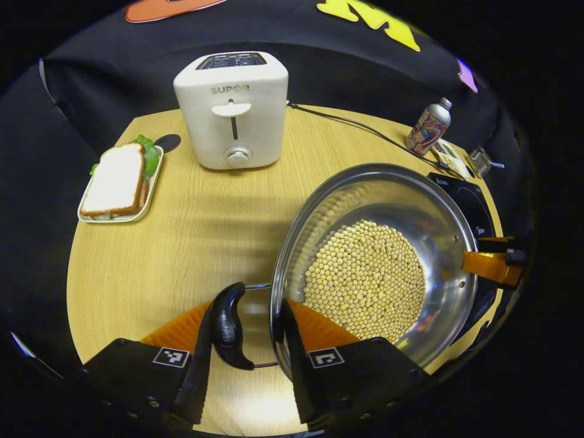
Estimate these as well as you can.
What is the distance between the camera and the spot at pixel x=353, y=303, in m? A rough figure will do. 0.18 m
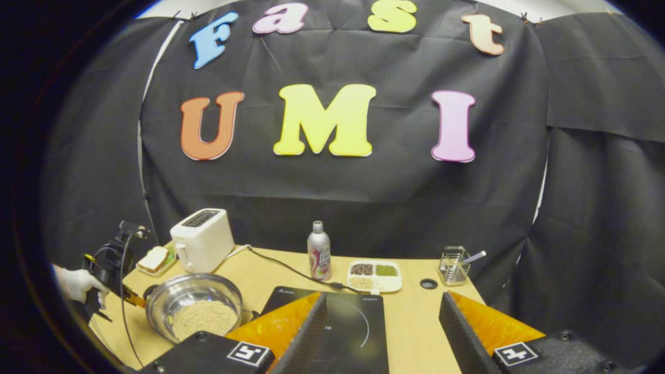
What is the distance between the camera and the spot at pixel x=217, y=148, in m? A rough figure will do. 0.83 m
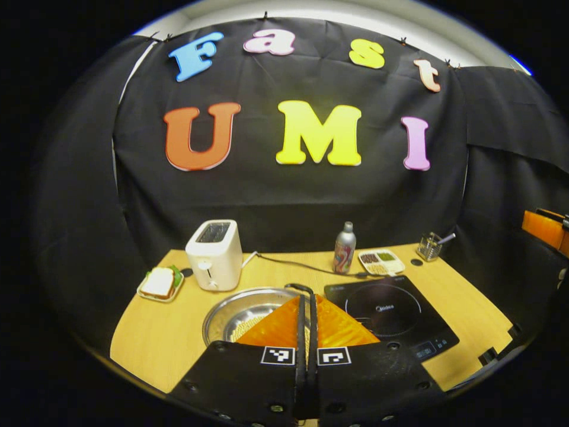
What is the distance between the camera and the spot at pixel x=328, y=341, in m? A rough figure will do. 0.08 m
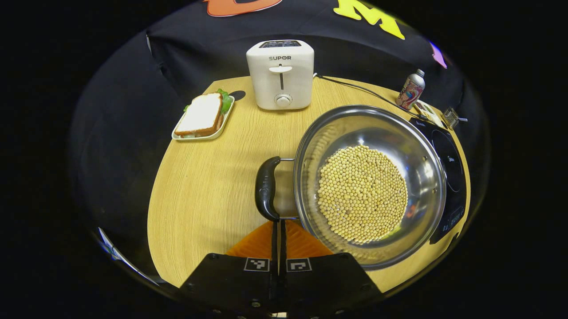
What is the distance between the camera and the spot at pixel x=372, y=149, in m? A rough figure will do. 0.23 m
